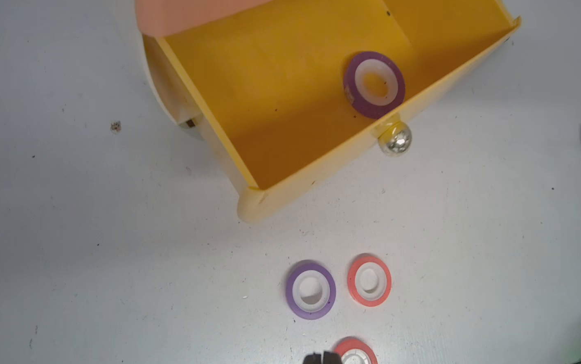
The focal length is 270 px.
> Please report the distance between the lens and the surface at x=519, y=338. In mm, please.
329
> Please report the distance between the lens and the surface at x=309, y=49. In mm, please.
247
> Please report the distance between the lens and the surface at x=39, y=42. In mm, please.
290
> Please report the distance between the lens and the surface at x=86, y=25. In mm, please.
303
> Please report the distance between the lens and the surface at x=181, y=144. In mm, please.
296
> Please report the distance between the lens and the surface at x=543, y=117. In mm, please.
432
